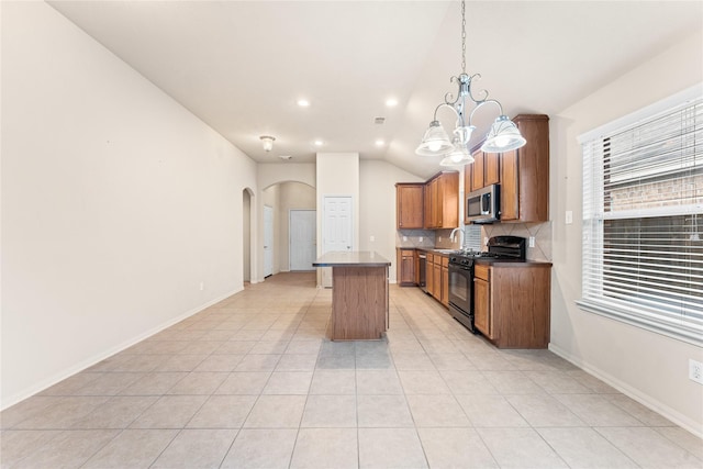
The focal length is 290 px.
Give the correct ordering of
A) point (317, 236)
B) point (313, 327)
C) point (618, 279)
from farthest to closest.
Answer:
point (317, 236) → point (313, 327) → point (618, 279)

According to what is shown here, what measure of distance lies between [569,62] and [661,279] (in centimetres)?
172

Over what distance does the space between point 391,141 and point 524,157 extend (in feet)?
9.85

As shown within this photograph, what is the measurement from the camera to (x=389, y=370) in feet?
8.30

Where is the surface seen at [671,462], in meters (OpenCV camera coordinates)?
(1.66, 1.19, 1.50)

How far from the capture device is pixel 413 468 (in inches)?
57.6

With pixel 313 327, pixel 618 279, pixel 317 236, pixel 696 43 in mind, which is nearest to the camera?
pixel 696 43

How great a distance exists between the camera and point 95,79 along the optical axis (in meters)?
2.71

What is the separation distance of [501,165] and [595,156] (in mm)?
882

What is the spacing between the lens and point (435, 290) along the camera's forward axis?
5.06 meters

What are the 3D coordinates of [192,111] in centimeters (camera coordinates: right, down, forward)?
(-232, -180, 421)

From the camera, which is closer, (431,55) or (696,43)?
(696,43)

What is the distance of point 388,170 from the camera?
7.03m

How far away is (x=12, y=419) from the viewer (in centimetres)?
186

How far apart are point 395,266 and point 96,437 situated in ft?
19.2

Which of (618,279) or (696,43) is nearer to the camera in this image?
(696,43)

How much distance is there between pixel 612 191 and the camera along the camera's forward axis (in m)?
2.36

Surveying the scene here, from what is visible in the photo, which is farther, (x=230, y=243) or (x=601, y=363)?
(x=230, y=243)

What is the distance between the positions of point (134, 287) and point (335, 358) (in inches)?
92.2

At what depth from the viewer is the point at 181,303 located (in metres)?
4.02

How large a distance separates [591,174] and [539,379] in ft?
5.93

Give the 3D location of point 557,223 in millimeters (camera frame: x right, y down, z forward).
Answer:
(2046, -109, 2867)

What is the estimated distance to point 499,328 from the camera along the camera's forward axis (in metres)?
2.98
